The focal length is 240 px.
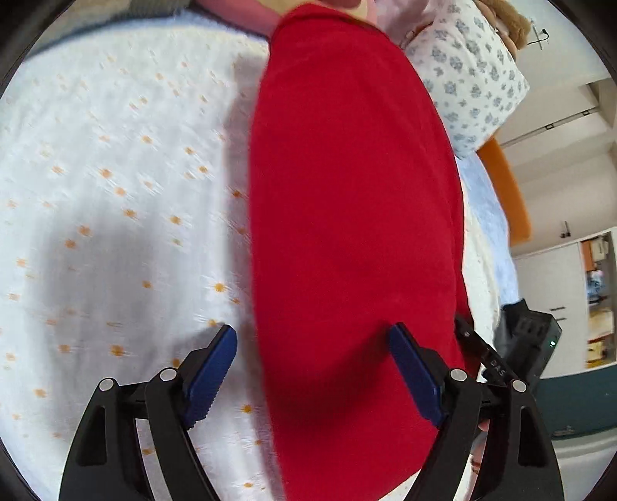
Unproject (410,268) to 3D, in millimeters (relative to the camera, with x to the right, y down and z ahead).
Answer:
(60, 1, 133)

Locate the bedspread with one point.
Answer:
(115, 173)

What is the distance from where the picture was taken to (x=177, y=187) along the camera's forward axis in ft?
0.329

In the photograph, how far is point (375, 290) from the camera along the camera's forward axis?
123 mm

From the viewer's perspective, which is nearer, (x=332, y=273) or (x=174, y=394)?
(x=174, y=394)

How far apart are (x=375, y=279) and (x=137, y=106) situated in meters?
0.185

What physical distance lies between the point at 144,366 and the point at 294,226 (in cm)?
9.6

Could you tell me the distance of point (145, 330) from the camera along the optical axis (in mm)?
78

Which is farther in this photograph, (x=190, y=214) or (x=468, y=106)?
(x=468, y=106)

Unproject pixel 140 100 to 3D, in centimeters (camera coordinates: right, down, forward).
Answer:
(-11.2, -10.9, 9.5)

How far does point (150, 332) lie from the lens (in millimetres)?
80

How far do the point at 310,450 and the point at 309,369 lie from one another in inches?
1.91

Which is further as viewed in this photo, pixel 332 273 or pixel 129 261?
pixel 332 273

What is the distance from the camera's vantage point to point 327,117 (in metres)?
0.122

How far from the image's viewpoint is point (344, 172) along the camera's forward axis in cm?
12.3

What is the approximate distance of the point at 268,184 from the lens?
117 millimetres

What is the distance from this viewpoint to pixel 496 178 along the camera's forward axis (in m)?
0.697
